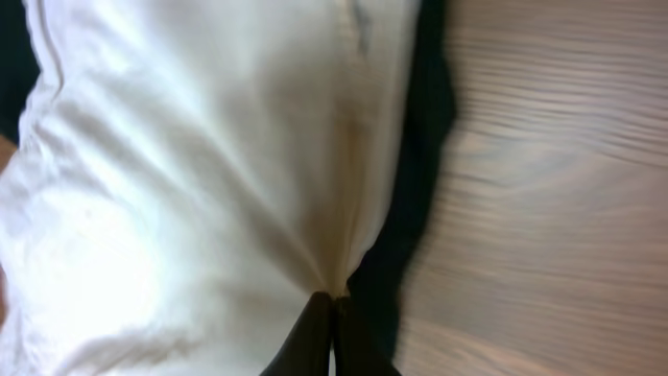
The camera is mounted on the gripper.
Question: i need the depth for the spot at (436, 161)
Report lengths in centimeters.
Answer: The range from the camera to the spot at (436, 161) is 20.0 cm.

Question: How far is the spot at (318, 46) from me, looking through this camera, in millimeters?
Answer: The spot at (318, 46) appears at a camera distance of 204 mm.

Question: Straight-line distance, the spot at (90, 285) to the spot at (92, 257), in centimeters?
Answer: The estimated distance from the spot at (92, 257) to the spot at (90, 285) is 2.7 cm.

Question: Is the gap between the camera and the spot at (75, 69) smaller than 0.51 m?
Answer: yes

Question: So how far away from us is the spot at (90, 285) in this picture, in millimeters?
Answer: From the viewpoint of this photo, the spot at (90, 285) is 285 mm away.

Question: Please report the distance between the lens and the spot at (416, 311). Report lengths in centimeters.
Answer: The camera is separated from the spot at (416, 311) by 21.8 cm.

